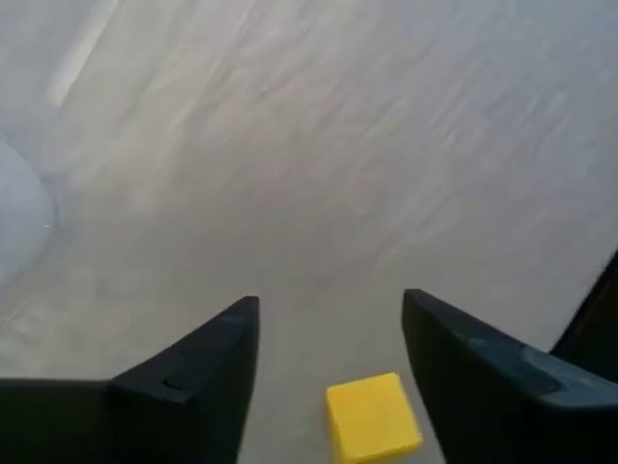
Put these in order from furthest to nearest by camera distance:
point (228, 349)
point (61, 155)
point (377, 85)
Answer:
point (377, 85)
point (61, 155)
point (228, 349)

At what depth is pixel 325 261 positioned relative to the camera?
0.550 ft

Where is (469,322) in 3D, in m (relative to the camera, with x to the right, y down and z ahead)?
(0.032, 0.018, 0.085)

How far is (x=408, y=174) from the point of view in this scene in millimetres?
170

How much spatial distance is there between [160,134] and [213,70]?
0.098ft

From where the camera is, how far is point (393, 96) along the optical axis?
6.46 inches

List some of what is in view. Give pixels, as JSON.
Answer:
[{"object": "small yellow cube", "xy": [374, 416]}]

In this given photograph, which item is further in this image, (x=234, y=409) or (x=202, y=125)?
(x=202, y=125)

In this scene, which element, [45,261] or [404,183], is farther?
[404,183]

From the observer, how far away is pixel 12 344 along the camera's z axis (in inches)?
5.73

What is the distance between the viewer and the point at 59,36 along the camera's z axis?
0.135m

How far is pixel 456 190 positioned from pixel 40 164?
15.9 centimetres

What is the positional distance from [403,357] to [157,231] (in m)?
0.115

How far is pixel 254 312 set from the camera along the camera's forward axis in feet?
0.298

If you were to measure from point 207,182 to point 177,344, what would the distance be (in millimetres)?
92

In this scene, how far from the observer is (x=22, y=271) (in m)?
0.143

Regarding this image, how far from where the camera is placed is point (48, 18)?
0.438 feet

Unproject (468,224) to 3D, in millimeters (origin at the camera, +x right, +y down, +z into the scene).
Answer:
(66, -3, 179)
